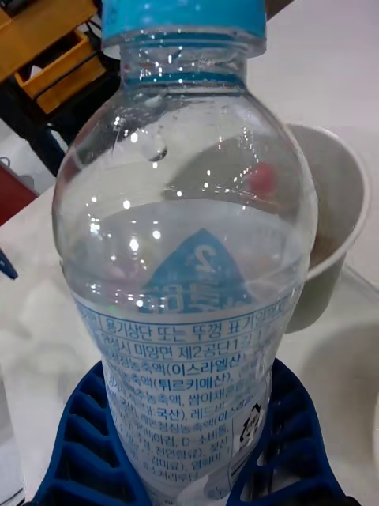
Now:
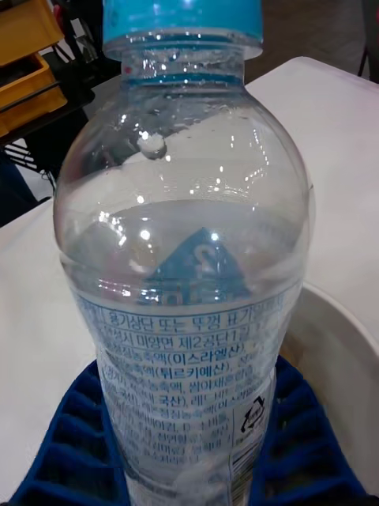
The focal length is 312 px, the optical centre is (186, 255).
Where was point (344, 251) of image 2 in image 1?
[363, 144]
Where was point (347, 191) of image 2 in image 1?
[365, 94]
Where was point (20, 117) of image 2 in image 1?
[68, 88]
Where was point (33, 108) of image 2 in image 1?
[78, 79]
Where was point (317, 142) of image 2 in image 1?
[337, 56]
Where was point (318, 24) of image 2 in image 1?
out of view
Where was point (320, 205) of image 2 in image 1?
[340, 110]
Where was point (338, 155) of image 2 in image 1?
[358, 63]
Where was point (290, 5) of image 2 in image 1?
out of view
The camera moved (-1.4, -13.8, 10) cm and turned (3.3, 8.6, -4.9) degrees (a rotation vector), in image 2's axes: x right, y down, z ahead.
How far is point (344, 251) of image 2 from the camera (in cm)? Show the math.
Same point in image 1: (363, 144)
Lens distortion: small
With the camera's turn undone = (363, 144) rotated by (-3.3, -8.6, 4.9) degrees = (310, 183)
Shift in y = 183 − 251 = -68 px
Pixels from centre = 183 − 255 = -72 px
Depth = (focal length × move down − pixels from centre × move ahead) / shift = (312 × (-13.8) − (-72) × 10) / (-68) = (-4305.6 − (-720)) / (-68) = -3585.6 / (-68) = 52.7 cm
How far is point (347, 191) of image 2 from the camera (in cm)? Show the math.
Same point in image 1: (365, 94)
Lens distortion: too large to triangulate
Depth by eye ≈ 58.3 cm
